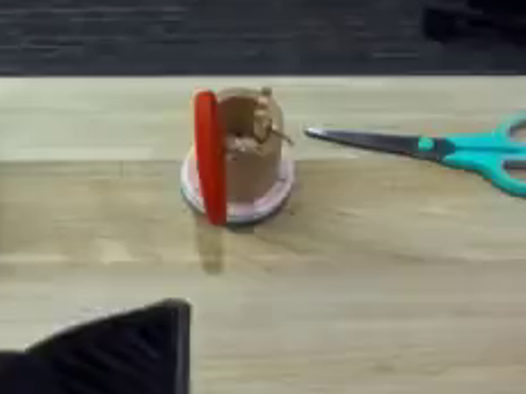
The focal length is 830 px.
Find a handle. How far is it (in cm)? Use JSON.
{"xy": [206, 104], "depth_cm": 48.2}
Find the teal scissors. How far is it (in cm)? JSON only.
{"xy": [497, 154], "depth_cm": 61.8}
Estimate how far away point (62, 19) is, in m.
2.010
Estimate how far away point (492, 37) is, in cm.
196.5
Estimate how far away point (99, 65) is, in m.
1.927
